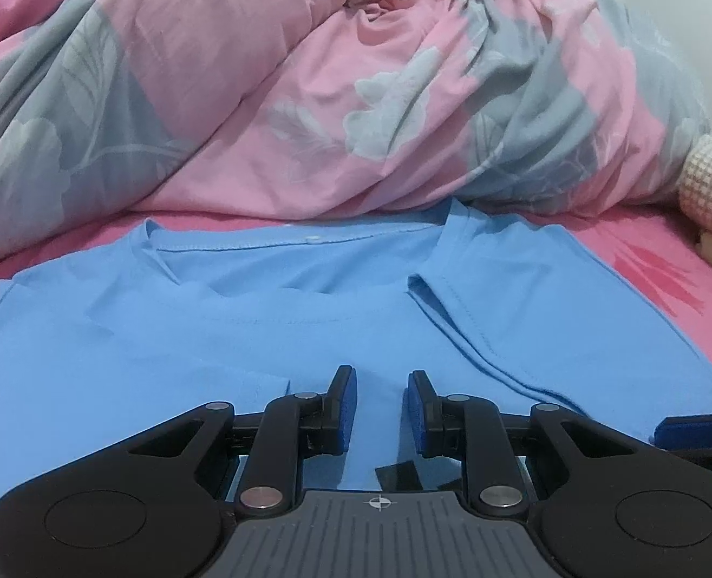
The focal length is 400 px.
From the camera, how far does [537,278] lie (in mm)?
230

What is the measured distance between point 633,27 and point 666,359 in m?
0.512

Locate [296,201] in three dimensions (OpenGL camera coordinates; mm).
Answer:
(-38, 55, -251)

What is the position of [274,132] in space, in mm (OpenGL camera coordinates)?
(-55, 103, -252)

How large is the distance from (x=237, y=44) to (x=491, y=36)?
19.2 centimetres

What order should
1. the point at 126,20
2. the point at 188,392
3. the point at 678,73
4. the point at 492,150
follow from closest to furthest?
the point at 188,392
the point at 126,20
the point at 492,150
the point at 678,73

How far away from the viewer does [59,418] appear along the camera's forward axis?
0.387 feet

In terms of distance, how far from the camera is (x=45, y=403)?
12.1 cm

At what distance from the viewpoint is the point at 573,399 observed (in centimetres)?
15.5

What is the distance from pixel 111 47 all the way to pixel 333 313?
0.197 m

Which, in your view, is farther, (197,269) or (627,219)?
(627,219)

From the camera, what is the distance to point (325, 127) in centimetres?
24.6

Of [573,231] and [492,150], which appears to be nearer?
[492,150]

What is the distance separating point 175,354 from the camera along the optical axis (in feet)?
0.512

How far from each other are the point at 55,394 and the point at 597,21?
517mm

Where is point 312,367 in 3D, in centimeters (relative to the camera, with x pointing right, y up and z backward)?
(-1.8, -3.2, -16.3)

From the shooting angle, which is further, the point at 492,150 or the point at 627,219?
the point at 627,219

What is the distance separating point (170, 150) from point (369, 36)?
17.6 centimetres

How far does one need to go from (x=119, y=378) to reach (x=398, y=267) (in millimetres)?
153

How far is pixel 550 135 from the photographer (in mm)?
254

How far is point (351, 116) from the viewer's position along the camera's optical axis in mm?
245

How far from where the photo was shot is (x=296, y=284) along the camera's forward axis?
205mm

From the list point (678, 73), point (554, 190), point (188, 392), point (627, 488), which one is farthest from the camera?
point (678, 73)
